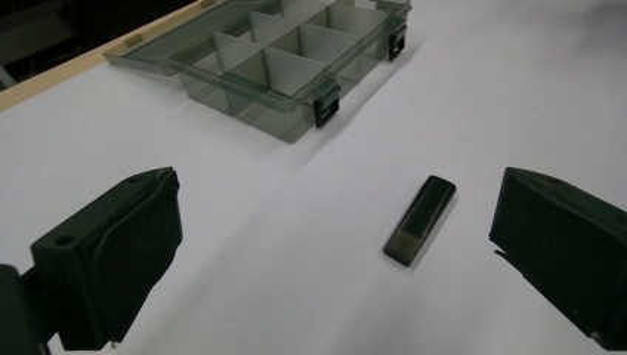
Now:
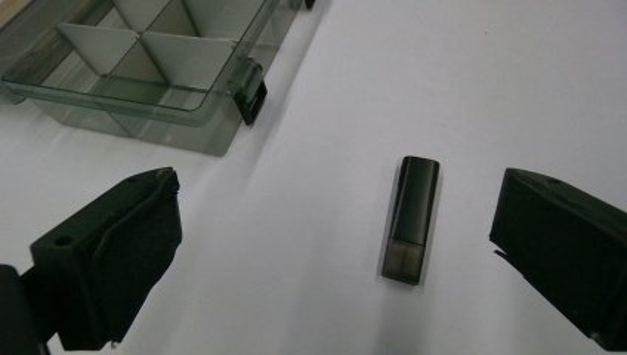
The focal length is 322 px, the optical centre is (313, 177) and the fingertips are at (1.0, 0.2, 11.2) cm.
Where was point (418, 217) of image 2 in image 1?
[427, 218]
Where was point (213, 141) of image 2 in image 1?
[289, 131]
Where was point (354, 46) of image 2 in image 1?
[416, 94]
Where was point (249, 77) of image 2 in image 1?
[328, 92]
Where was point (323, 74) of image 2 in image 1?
[385, 108]
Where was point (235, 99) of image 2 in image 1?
[314, 105]
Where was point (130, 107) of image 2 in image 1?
[245, 91]
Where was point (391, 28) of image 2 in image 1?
[451, 88]
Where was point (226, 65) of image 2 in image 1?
[314, 80]
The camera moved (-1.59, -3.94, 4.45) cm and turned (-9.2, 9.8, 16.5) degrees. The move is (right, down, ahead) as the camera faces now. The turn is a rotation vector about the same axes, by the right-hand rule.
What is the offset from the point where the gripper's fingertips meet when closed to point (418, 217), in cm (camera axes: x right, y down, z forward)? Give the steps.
Same point in image 1: (427, 218)
Lens distortion: small
Without the rotation = (427, 218) rotated by (9.2, -9.8, -16.5) degrees = (368, 141)
Shift in y = 141 − 217 = -76 px
Pixels from centre = 141 − 177 = -36 px
Depth = (focal length × move down − pixels from centre × move ahead) ÷ shift = (322 × (-3.94) − (-36) × 4.45) ÷ (-76) = (-1268.68 − (-160.2)) ÷ (-76) = -1108.48 ÷ (-76) = 14.6 cm
Right of the camera = (x − centre x) × depth ÷ focal length = (418 − 313) × 14.6 ÷ 322 = 4.8 cm
Down from the camera = (y − centre y) × depth ÷ focal length = (217 − 177) × 14.6 ÷ 322 = 1.8 cm
From the fingertips = (right, down, depth) − fingertips = (4.8, 1.8, 14.6) − (1.0, 0.2, 11.2) = (3.8, 1.6, 3.4) cm
Between the fingers? no
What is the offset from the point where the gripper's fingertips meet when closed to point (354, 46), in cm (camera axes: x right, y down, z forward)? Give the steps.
Same point in image 1: (416, 94)
Lens distortion: small
Without the rotation = (416, 94) rotated by (9.2, -9.8, -16.5) degrees = (327, 21)
Shift in x = 327 − 354 = -27 px
Pixels from centre = 327 − 313 = 14 px
Depth = (focal length × move right − pixels from centre × move ahead) ÷ shift = (322 × (-1.59) − 14 × 4.45) ÷ (-27) = (-511.98 − 62.3) ÷ (-27) = -574.28 ÷ (-27) = 21.3 cm
Right of the camera = (x − centre x) × depth ÷ focal length = (354 − 313) × 21.3 ÷ 322 = 2.7 cm
Down from the camera = (y − centre y) × depth ÷ focal length = (46 − 177) × 21.3 ÷ 322 = -8.7 cm
From the fingertips = (right, down, depth) − fingertips = (2.7, -8.7, 21.3) − (1.0, 0.2, 11.2) = (1.7, -8.9, 10.1) cm
Between the fingers? no
